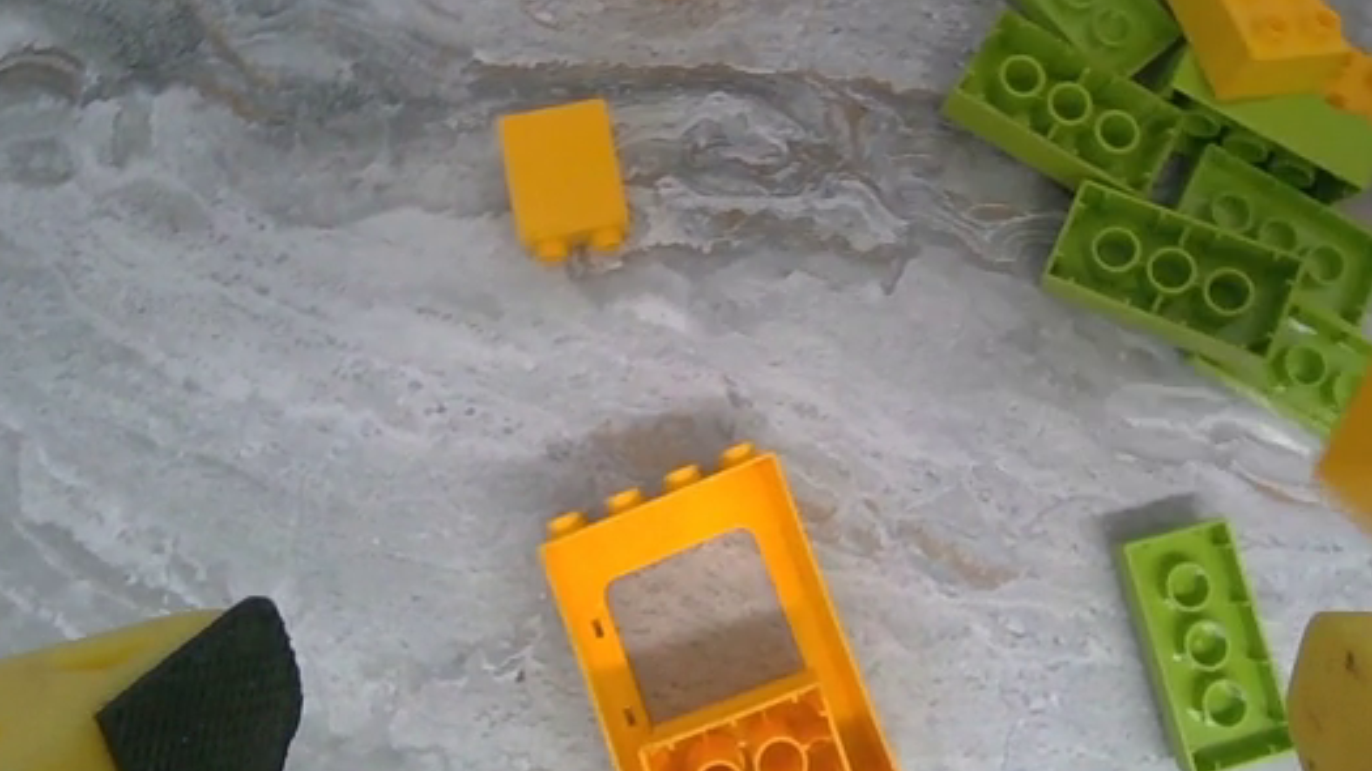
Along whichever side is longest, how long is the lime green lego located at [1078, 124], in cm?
At full length, the lime green lego located at [1078, 124] measures close to 6.3 cm.

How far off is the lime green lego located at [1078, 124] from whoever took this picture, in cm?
Measured from the camera, the lime green lego located at [1078, 124] is 29.9 cm away.

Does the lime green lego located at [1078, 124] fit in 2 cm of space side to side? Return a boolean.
false

